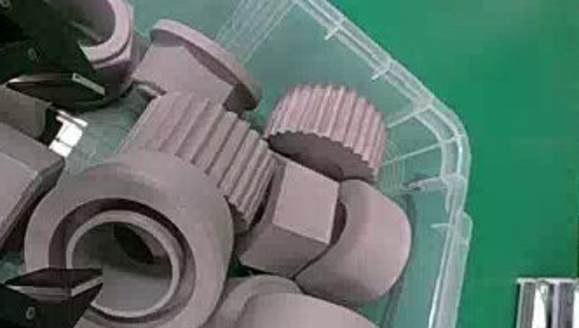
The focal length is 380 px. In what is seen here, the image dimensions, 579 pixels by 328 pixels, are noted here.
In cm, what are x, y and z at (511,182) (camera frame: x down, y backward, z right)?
(2.9, -59.2, 33.8)

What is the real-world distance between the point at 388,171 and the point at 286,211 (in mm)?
143

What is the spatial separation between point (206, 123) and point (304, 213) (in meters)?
0.095

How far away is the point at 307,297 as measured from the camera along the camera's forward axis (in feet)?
0.695

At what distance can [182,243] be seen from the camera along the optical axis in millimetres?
181

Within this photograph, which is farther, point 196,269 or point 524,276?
point 524,276

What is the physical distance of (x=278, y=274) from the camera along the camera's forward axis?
0.966ft

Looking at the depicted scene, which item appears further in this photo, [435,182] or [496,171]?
[496,171]

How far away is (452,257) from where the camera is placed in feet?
0.906

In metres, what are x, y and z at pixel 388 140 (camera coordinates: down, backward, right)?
(-0.021, -0.349, 0.088)

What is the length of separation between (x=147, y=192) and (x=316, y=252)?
15.1cm

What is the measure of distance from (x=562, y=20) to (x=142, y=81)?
0.911 meters

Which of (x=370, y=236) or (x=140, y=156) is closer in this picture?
(x=140, y=156)

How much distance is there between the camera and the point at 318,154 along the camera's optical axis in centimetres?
30.7

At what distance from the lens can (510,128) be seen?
24.76 inches

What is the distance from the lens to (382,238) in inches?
10.90

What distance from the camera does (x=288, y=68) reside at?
31.4 cm

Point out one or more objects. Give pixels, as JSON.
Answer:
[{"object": "gray ring", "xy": [133, 180]}]
